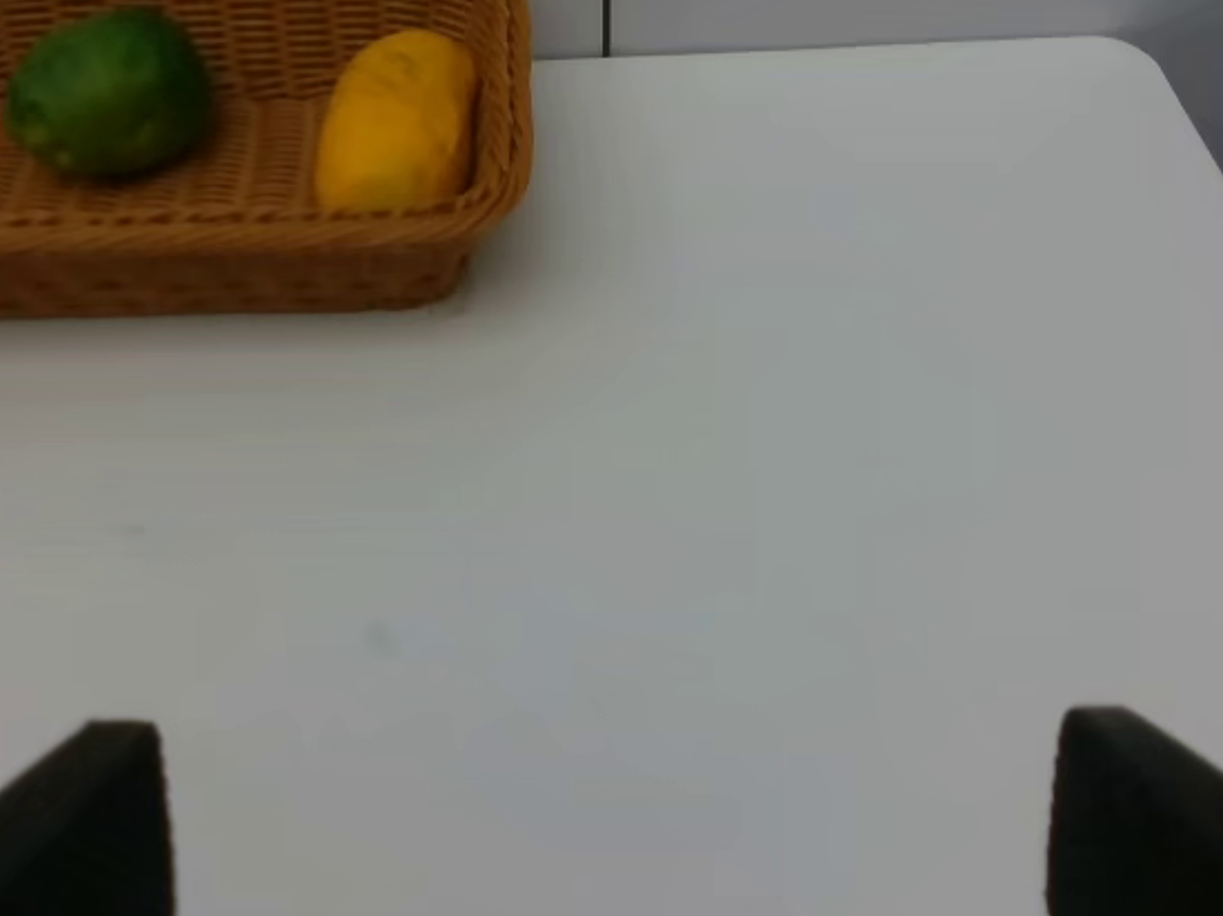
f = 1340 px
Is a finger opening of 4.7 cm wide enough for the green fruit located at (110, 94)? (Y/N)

N

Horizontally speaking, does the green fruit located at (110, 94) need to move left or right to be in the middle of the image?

right

